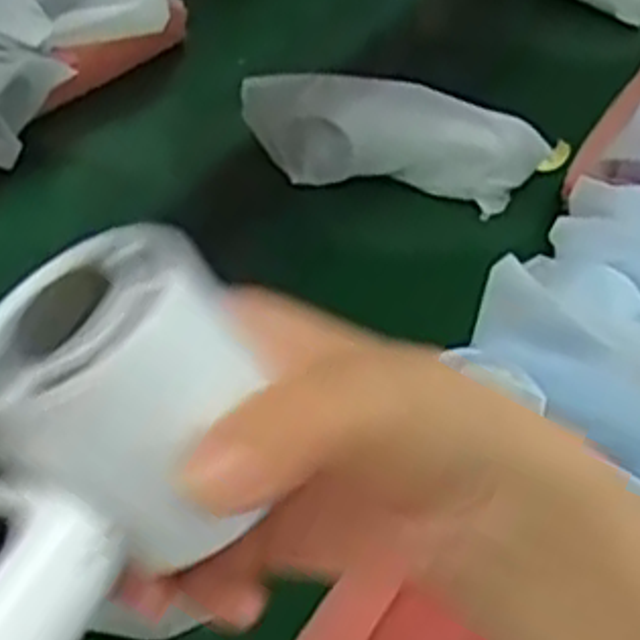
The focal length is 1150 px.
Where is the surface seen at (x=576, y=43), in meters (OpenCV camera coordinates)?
(0.234, -0.253, 1.034)

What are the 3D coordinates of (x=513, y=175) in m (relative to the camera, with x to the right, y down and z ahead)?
(0.125, -0.093, 0.736)

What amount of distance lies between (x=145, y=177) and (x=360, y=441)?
0.629m

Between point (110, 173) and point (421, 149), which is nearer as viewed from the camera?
point (421, 149)

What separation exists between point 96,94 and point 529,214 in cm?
31.4

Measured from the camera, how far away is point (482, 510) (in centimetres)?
29.3

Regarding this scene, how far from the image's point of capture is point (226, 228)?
33.06 inches

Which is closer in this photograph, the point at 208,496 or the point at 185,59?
the point at 208,496

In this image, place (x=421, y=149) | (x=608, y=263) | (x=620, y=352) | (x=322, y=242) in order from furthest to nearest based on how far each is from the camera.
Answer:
(x=322, y=242)
(x=421, y=149)
(x=608, y=263)
(x=620, y=352)

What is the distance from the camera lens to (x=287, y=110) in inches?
28.76

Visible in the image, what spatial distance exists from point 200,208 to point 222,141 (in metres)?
0.071

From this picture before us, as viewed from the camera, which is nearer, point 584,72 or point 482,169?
point 482,169

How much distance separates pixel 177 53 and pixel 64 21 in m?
0.108

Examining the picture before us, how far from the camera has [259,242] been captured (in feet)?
2.753

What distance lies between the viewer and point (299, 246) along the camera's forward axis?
32.75 inches

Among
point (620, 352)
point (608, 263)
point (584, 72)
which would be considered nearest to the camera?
point (620, 352)

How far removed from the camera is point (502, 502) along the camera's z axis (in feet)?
0.967

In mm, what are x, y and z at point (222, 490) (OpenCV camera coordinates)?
(-19, 33, 225)

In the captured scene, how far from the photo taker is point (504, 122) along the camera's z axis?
0.730 meters

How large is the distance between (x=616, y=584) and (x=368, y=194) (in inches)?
18.95

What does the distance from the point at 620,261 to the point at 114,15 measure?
397 millimetres

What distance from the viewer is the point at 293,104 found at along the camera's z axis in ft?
2.402

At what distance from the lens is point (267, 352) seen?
0.843 ft
